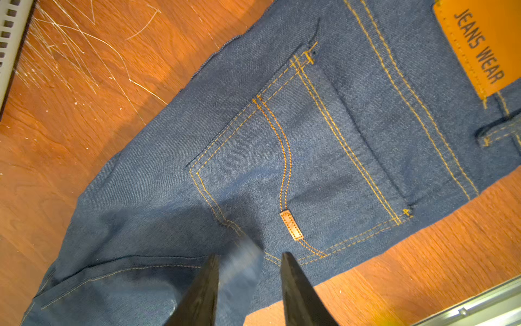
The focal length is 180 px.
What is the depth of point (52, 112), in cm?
20.2
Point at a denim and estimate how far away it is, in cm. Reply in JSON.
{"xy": [333, 120], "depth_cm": 13.9}
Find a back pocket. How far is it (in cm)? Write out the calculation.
Pixel: (288, 173)
Opposite edges: (249, 103), (332, 254)
Size in the image = sqrt((332 - 249)^2 + (254 - 103)^2) = 172 px
Actual size ≈ 14.9 cm
Depth = focal length * actual size / size in the image = 180 * 14.9 / 172 = 15.6 cm
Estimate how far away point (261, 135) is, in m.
0.148
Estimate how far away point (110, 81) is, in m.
0.183
